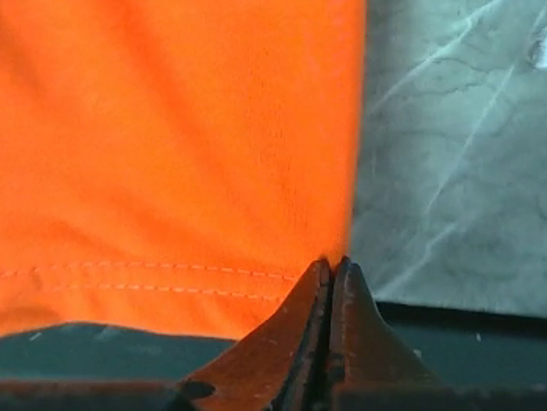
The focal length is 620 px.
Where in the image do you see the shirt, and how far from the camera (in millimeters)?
(110, 66), 152 millimeters

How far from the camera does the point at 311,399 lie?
79mm

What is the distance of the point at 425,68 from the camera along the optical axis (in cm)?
13.8

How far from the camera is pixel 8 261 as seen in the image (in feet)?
0.598

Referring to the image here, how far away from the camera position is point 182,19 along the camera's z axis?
144 mm

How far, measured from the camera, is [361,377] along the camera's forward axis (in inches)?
3.21

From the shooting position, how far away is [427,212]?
0.510 ft

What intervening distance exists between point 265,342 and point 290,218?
6.3 centimetres

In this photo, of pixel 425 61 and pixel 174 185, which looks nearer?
pixel 425 61

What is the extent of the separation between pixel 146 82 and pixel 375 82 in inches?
2.14

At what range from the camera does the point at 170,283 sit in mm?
175

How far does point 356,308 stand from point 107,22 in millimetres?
88

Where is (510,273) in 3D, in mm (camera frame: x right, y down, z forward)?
(63, 18, 159)

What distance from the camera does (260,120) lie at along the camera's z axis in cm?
14.9

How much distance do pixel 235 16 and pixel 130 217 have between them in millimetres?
61

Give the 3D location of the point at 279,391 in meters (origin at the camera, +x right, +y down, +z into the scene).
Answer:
(0.001, 0.023, 0.077)

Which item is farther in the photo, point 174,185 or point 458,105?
point 174,185

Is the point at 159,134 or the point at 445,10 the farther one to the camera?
the point at 159,134
